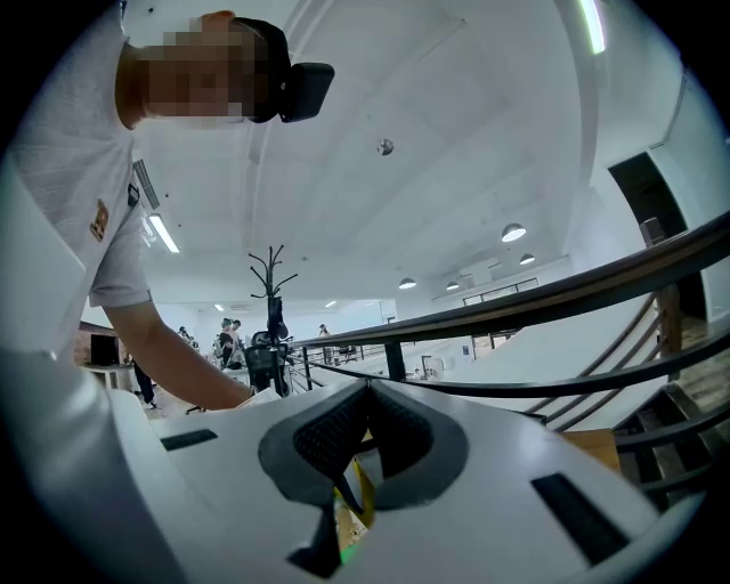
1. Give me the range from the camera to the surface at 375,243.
Approx. 18.8 ft.
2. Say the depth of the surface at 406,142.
Approx. 8.0 ft.
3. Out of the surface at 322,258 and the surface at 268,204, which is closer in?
The surface at 268,204.
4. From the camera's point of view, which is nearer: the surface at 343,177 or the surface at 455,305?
The surface at 343,177.
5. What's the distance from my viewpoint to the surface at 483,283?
Approx. 22.0 ft.
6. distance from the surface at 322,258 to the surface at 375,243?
Approx. 6.3 ft.
